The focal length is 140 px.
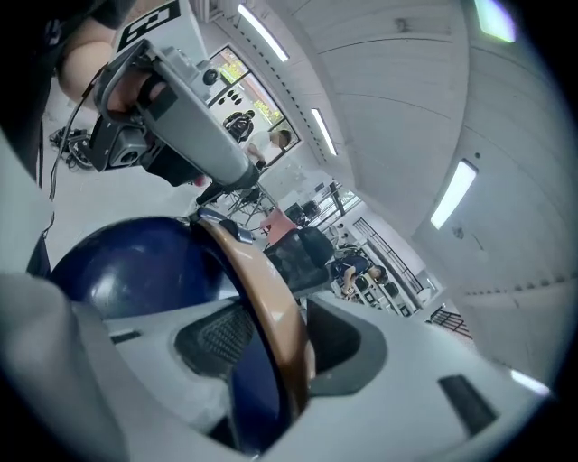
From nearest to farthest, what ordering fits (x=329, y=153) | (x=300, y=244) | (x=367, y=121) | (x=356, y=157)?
(x=300, y=244) → (x=367, y=121) → (x=356, y=157) → (x=329, y=153)

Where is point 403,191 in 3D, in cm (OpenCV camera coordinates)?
(214.7, -67.3, 192.1)

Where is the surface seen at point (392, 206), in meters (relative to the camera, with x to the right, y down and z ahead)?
(2.421, -0.515, 2.518)

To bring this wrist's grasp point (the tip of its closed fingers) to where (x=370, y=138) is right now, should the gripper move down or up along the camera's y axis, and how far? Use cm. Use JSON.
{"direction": "up", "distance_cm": 156.8}

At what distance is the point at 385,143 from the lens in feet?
5.226

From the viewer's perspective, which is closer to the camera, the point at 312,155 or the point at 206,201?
the point at 206,201

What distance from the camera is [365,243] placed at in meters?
2.781

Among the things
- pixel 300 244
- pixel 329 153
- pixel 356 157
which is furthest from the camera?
pixel 329 153

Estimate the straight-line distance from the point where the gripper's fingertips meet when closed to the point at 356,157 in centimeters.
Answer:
337.7

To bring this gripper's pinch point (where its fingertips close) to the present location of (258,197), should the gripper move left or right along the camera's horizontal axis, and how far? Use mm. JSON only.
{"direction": "left", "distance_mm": 290}

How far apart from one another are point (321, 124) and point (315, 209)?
358.8 centimetres

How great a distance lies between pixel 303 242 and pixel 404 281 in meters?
2.406

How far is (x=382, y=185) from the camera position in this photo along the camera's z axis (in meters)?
2.407

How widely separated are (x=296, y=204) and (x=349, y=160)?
2.745 meters

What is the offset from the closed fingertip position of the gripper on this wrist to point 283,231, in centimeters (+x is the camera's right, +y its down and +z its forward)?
(1.6, -1.7, 235.7)

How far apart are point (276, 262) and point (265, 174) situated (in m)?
3.628

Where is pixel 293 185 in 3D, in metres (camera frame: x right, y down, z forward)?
(0.394, -1.537, 4.616)

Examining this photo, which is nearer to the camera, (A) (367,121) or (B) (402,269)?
(A) (367,121)

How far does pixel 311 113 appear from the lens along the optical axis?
2674 millimetres

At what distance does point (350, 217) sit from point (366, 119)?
5963 millimetres

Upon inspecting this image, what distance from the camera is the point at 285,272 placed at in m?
1.002

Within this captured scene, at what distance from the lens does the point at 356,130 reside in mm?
1942

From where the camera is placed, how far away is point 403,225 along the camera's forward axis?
8.175 ft

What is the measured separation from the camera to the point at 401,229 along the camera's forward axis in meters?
2.530

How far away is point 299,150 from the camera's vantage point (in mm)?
3886

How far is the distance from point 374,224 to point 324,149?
5.077 metres

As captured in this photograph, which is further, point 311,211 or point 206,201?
point 311,211
